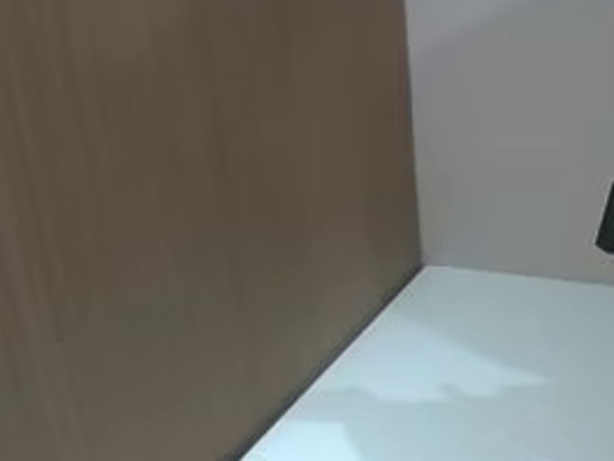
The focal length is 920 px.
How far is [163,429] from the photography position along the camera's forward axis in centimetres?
52.3

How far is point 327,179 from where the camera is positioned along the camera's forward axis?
66.2cm

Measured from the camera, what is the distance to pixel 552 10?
0.68 meters

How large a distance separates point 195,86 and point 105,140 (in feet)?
0.25

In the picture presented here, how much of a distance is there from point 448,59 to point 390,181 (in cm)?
10.9

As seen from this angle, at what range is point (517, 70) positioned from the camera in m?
0.71

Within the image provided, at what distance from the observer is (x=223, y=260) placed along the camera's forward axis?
558 millimetres

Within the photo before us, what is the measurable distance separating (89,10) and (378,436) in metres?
0.31

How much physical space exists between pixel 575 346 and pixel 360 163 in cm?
21.6

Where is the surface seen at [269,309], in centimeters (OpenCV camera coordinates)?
(-2.3, 5.3, 61.0)

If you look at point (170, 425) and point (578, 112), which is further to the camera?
point (578, 112)

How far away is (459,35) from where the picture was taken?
0.72 m

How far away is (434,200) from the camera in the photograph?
2.613 ft

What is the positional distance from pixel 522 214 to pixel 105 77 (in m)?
0.41

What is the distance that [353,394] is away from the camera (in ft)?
2.10

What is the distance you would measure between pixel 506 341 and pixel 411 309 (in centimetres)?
9.7

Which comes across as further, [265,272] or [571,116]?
[571,116]

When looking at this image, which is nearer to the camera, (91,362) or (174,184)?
(91,362)

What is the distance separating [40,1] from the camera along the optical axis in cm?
42.0

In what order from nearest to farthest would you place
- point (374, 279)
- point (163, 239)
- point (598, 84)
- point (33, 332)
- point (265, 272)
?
point (33, 332), point (163, 239), point (265, 272), point (598, 84), point (374, 279)

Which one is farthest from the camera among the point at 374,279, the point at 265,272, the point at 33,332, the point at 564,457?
the point at 374,279

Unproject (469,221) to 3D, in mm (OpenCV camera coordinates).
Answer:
(142, -8, 788)

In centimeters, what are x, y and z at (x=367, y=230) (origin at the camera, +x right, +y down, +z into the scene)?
(4.9, 0.1, 72.9)
